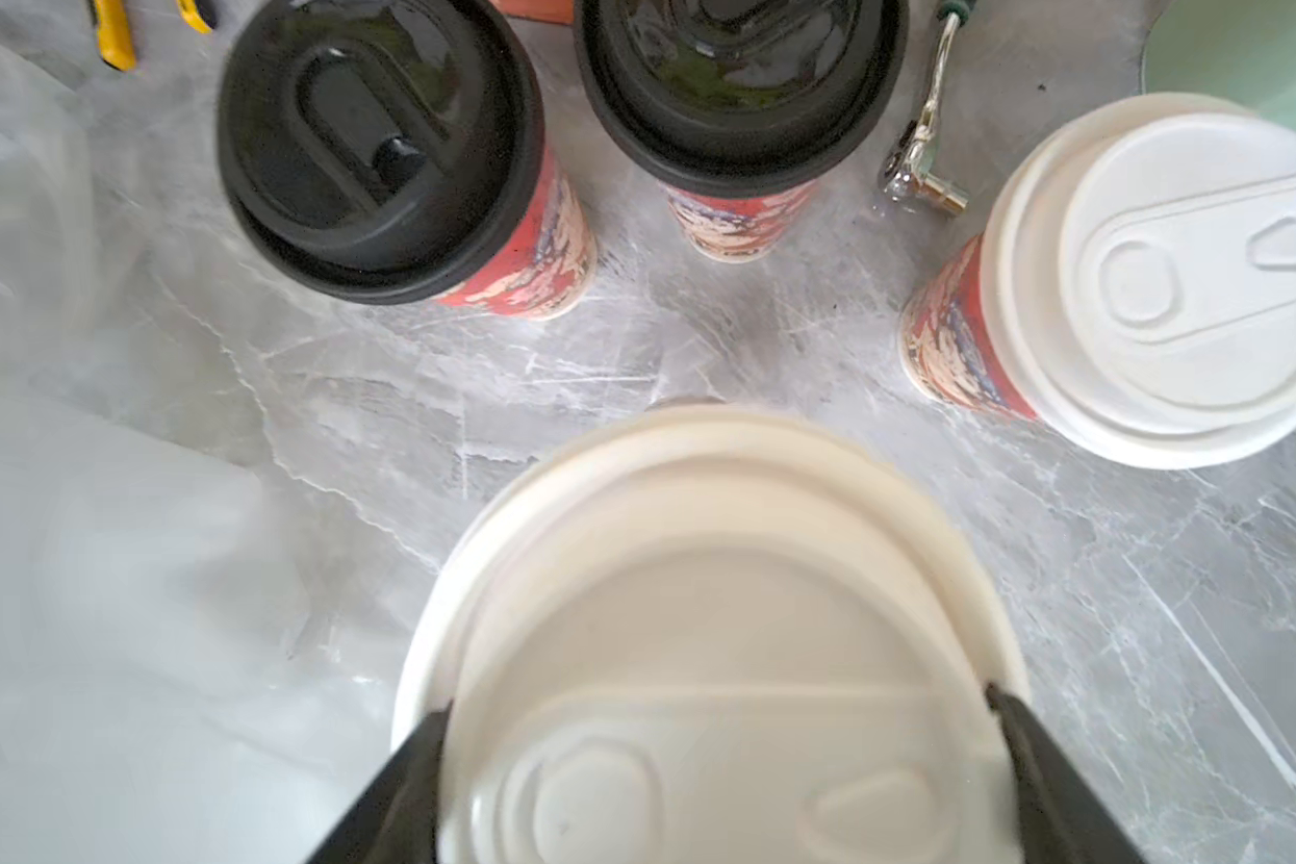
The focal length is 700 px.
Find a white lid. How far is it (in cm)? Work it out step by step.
Position in the image: (711, 646)
Edges: (399, 692), (981, 692)
Size in the image = 981 - 399 = 582 px
Real size ≈ 7.4 cm
Depth = focal length × real size / size in the image = 700 × 7.4 / 582 = 8.9 cm
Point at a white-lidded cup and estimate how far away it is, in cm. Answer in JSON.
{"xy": [1155, 304], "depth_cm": 16.6}
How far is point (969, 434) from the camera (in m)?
0.343
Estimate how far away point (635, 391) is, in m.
0.352
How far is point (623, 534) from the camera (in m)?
0.087
